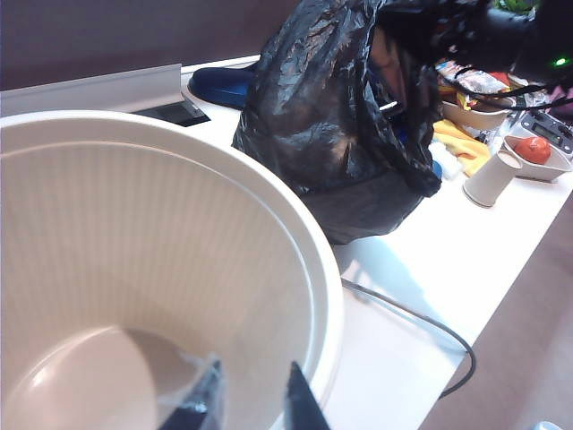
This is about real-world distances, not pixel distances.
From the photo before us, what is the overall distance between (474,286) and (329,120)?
445mm

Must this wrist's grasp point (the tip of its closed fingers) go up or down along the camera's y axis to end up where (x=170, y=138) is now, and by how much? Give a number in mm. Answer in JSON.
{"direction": "up", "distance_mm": 93}

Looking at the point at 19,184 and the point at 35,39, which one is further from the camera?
the point at 35,39

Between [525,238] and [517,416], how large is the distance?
0.955 m

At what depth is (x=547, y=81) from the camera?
395 millimetres

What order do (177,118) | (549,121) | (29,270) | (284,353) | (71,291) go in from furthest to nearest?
(549,121), (177,118), (71,291), (29,270), (284,353)

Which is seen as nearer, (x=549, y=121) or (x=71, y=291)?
(x=71, y=291)

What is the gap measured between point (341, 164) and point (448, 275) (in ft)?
1.250

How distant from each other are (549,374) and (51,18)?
1.928 m

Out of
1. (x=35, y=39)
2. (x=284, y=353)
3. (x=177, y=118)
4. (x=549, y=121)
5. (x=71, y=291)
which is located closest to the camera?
(x=284, y=353)

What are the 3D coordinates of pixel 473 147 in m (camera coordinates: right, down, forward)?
(0.408, -0.157, 0.930)

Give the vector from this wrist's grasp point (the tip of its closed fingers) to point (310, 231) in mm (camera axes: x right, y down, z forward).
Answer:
(20, -28, 170)

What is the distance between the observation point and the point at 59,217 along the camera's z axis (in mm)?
302

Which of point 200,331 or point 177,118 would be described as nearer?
point 200,331

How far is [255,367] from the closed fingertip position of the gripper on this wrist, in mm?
221

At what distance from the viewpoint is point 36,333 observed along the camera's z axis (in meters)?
0.357

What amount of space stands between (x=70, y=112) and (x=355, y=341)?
418 mm

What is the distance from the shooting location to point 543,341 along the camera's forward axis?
67.90 inches

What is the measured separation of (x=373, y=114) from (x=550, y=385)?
1692 millimetres

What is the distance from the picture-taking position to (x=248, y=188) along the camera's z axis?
0.296 meters

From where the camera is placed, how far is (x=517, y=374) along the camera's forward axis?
1.561 meters

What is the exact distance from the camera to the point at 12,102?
567mm

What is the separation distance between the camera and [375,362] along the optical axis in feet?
1.707

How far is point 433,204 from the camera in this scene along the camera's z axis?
2.623 ft

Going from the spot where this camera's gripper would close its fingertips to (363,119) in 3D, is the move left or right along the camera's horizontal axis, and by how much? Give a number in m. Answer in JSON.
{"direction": "right", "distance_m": 0.072}

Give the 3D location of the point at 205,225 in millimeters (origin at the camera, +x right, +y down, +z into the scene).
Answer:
(-71, 7, 327)

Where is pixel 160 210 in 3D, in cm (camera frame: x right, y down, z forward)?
(-10.7, -0.4, 32.6)
